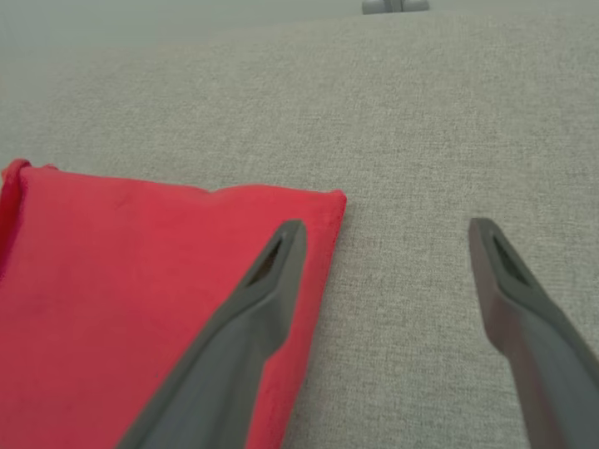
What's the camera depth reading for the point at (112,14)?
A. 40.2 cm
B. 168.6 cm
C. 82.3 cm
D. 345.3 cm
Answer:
C
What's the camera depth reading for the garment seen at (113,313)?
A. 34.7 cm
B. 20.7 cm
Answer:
B
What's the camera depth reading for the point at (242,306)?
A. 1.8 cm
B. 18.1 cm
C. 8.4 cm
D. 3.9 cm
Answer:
C
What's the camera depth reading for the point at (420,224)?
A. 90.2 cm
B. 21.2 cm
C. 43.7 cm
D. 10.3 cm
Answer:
B
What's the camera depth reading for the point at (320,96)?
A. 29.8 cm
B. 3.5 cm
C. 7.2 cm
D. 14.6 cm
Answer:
A
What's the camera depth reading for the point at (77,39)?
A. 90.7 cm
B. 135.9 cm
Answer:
A
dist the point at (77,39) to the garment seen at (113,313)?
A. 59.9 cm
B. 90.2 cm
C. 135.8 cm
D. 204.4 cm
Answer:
B
